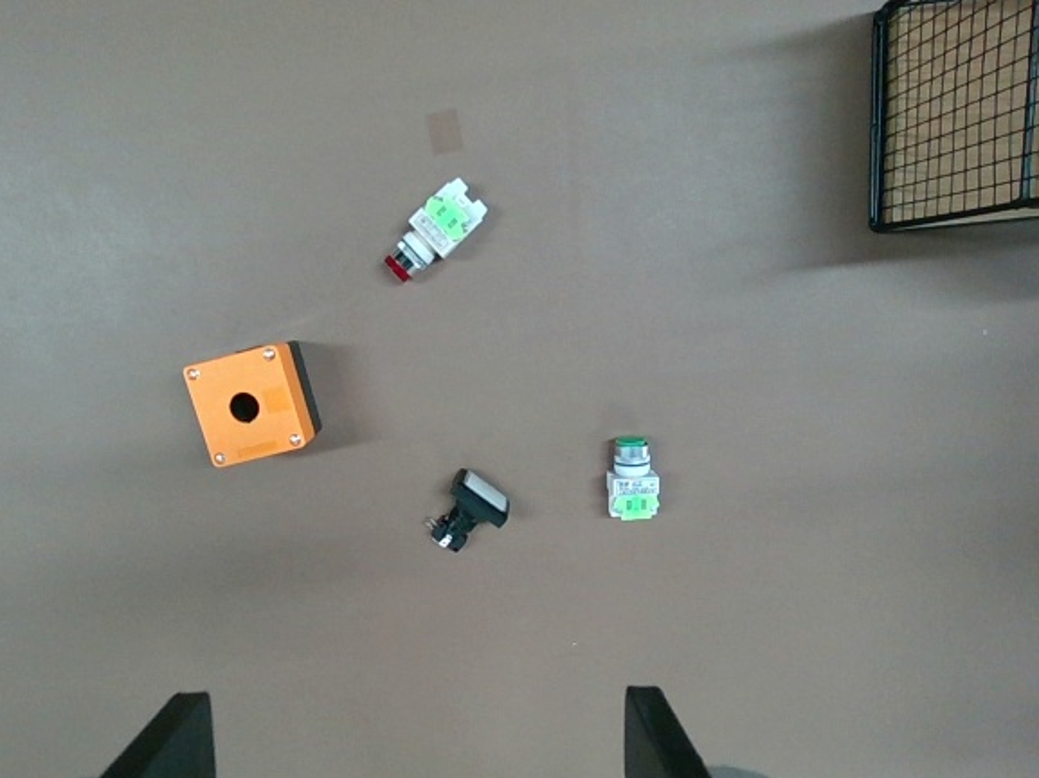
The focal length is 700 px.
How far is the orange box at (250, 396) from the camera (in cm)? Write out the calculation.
Actual size ≈ 7.5 cm
Edge pixels: (239, 353), (267, 454)
Size in pixels = √((267 - 239)² + (454 - 353)²) = 105 px
Depth = focal length × actual size / size in pixels = 700 × 7.5 / 105 = 50.0 cm
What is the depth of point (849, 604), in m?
0.60
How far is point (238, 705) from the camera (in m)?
0.63
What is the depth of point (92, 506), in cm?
58.8
